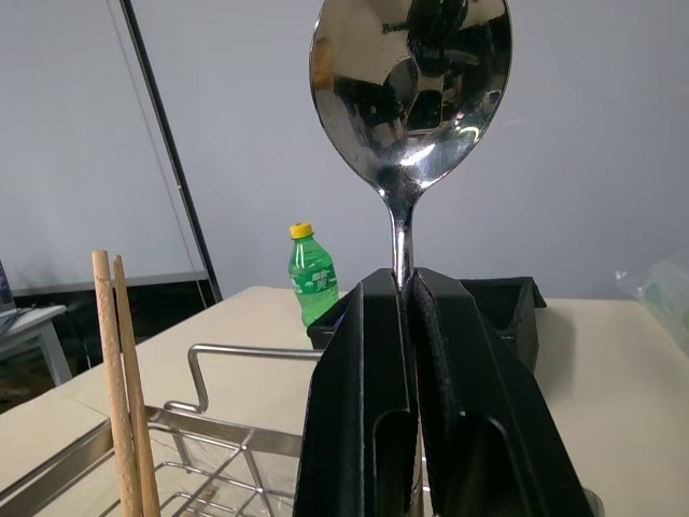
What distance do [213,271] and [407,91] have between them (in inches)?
43.05

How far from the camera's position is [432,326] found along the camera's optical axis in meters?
0.07

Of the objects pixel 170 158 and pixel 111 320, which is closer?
pixel 111 320

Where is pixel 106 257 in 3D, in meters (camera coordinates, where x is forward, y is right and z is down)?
(0.228, -0.126, -0.001)

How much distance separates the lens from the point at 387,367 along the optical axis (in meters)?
0.06

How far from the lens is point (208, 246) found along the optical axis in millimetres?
1116

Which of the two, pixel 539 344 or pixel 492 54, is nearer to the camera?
pixel 492 54

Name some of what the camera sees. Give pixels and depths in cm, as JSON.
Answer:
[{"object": "metal spoon", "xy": [410, 97], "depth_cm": 10.5}, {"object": "wooden chopsticks", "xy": [126, 388], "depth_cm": 21.8}]

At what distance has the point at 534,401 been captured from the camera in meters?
0.06

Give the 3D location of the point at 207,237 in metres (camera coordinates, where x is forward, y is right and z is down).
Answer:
(1.105, -0.345, -0.057)

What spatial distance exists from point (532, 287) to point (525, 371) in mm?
473

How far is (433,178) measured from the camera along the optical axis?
0.11m

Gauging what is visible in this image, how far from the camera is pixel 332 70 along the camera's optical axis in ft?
0.34

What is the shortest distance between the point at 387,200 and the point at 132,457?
17.8 cm

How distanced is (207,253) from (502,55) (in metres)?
1.09

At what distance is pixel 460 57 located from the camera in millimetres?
103

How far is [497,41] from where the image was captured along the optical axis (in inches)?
4.00

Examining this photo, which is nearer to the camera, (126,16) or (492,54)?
(492,54)
